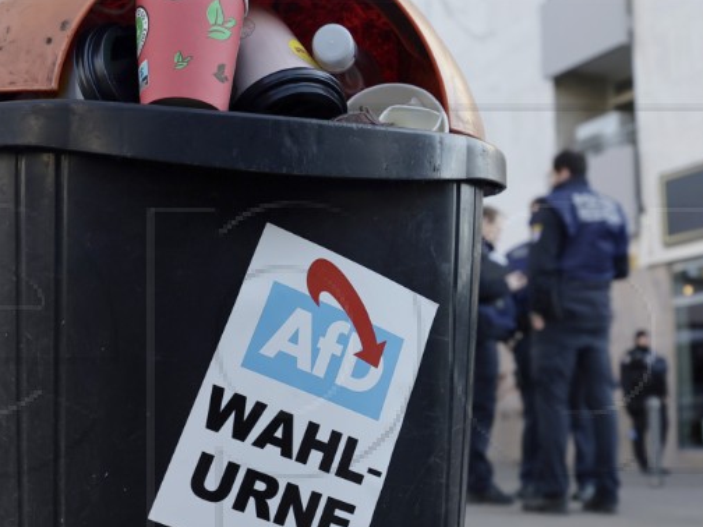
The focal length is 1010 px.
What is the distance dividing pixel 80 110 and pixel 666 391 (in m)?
11.7

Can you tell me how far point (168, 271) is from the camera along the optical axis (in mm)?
1432

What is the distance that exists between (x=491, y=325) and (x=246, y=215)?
5.28m

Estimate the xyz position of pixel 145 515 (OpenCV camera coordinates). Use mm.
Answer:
(-292, 358, 1413)

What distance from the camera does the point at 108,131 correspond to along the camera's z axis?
4.54ft

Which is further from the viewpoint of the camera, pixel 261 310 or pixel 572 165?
pixel 572 165

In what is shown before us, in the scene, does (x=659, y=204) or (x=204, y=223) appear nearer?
(x=204, y=223)

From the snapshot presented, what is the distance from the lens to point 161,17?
58.0 inches

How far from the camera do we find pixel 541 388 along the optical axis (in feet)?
20.0

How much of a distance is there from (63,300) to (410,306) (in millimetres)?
528

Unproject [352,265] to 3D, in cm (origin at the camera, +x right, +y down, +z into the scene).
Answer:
(0, 0, 153)

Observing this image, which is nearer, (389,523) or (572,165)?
(389,523)

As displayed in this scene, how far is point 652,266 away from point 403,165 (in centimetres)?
1404

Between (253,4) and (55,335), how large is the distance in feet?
2.26

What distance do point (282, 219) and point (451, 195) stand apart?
304 millimetres

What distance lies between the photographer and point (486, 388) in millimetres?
6724

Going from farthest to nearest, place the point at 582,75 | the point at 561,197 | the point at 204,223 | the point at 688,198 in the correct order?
1. the point at 582,75
2. the point at 688,198
3. the point at 561,197
4. the point at 204,223

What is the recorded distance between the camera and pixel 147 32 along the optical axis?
1469 mm

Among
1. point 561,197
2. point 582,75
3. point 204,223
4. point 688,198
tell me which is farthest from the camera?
point 582,75

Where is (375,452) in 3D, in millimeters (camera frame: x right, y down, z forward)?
(37, 288, 1542)

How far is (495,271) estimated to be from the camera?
20.7 feet

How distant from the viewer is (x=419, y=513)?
1589 mm

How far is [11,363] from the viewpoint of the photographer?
57.4 inches
